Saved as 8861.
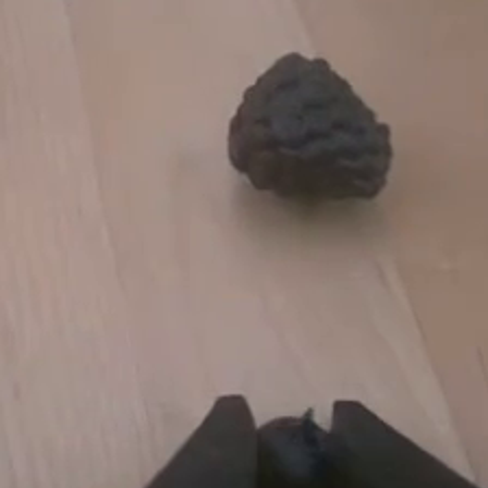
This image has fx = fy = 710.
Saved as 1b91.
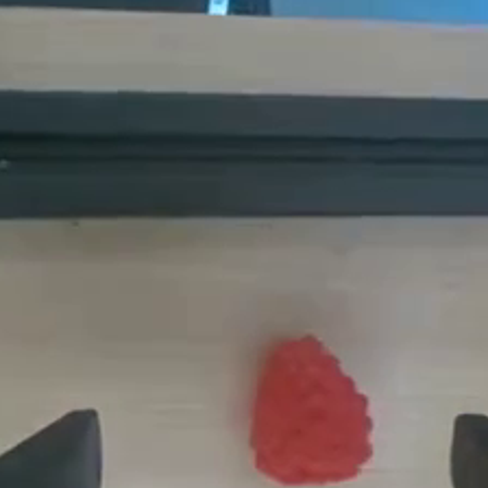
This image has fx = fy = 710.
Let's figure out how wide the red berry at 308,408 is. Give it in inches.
0.9
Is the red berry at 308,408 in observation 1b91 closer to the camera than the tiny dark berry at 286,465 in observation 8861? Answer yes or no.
no
